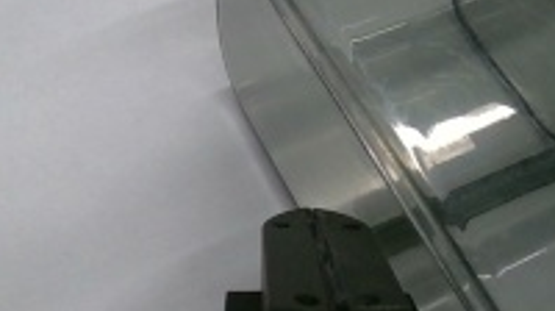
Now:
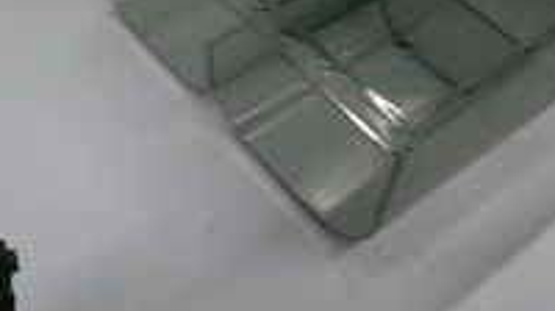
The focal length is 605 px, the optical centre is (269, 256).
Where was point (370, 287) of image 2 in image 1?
out of view
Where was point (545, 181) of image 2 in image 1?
out of view
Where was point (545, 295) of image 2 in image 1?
out of view
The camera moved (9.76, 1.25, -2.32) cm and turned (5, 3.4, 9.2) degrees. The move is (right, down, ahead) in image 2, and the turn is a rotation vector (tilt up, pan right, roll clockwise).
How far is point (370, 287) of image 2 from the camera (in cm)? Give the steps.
Same point in image 1: out of view, so can't triangulate
Depth ≈ 14.8 cm
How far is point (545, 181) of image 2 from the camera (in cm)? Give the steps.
Same point in image 1: out of view, so can't triangulate
Depth ≈ 16.4 cm
